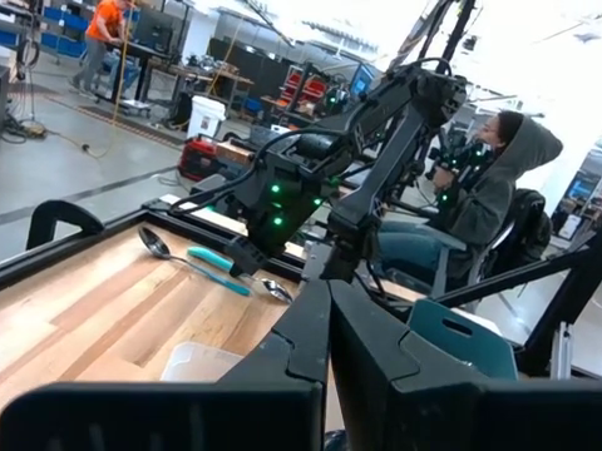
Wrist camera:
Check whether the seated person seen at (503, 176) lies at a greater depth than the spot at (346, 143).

Yes

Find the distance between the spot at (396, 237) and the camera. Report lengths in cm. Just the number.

175.3

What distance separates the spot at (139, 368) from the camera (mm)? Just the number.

406

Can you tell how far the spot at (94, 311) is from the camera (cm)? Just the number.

45.9

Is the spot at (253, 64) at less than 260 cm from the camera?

No

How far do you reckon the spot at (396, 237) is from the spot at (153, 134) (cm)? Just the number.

417.5

